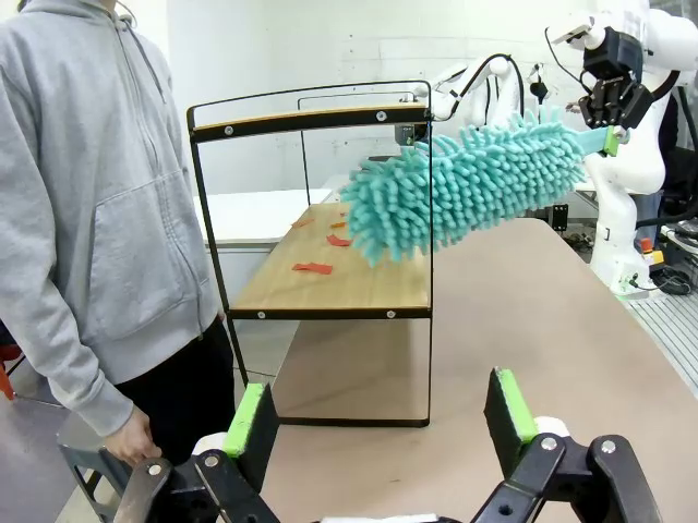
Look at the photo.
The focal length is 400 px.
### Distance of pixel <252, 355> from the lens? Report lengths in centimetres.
approx. 206.9 cm

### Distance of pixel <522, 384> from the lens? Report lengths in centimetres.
approx. 47.1 cm

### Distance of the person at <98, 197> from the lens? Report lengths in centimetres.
approx. 42.4 cm

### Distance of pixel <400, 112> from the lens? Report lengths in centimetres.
approx. 29.0 cm

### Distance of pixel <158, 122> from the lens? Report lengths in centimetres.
approx. 53.5 cm

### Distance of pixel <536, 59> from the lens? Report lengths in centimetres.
approx. 302.1 cm

